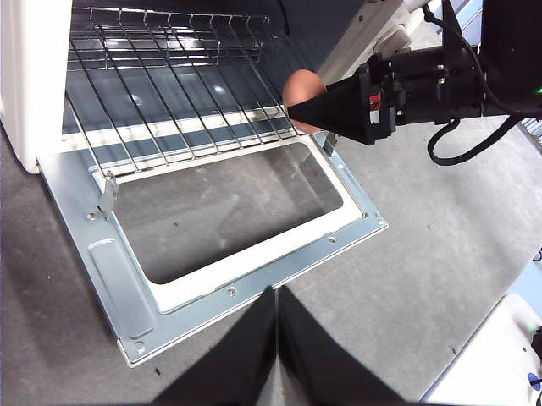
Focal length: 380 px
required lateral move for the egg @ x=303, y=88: right
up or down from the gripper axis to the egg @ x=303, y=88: up
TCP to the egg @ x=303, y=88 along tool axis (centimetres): 25.8
